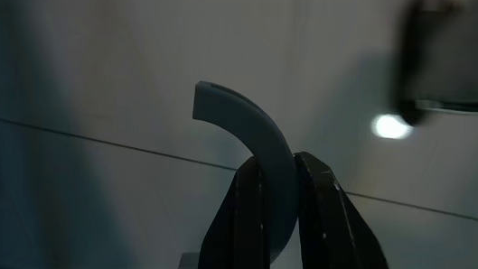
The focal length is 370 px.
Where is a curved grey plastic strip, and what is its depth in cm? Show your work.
Location: (259, 140)
Edges: (215, 84), (293, 228)
Span in the image = √((293 − 215)² + (228 − 84)²) = 164 px
True span ≈ 4.3 cm
Distance from the camera = focal length × true span / span in the image = 370 × 4.3 / 164 = 9.7 cm
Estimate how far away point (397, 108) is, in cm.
60.9
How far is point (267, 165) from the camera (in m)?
0.096
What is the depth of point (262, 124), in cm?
9.4
